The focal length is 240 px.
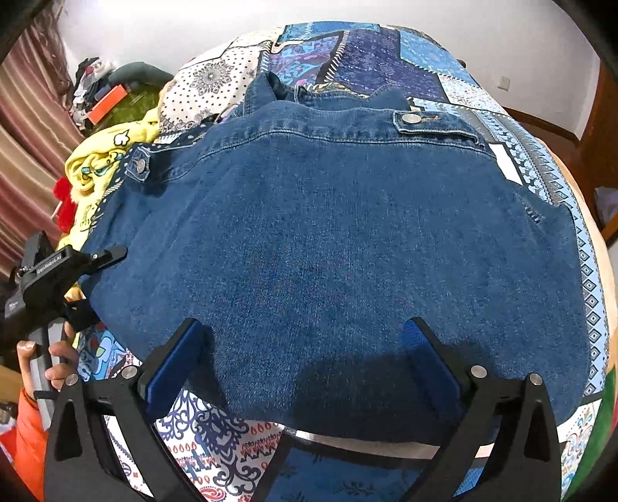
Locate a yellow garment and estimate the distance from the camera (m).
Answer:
(104,162), 0.340 m

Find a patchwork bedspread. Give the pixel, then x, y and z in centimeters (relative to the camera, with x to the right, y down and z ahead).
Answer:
(386,66), at (15.8, -34.6, 31.5)

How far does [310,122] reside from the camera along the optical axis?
17.5cm

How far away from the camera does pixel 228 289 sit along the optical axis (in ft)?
0.417

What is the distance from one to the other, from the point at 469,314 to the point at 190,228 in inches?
7.17

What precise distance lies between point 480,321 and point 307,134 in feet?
0.566

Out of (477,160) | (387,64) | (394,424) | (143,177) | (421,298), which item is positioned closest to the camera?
(394,424)

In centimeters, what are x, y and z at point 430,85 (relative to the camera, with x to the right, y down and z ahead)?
(23.6, -31.0, 30.5)

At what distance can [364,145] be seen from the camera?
164mm

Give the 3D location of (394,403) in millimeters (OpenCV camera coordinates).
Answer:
(42, 66, 85)

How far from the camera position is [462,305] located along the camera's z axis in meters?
0.101

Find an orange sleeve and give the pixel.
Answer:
(27, 436)

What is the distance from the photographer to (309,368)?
0.333 feet

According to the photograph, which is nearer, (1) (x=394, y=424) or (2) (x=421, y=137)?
(1) (x=394, y=424)

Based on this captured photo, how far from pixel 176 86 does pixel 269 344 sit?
0.592 m

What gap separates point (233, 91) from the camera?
0.410 m

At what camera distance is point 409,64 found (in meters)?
0.326

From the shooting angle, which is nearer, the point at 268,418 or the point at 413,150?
the point at 268,418

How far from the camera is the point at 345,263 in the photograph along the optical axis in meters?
0.127

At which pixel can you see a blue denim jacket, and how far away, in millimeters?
[328, 239], 135 millimeters

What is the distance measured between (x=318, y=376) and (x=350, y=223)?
86mm
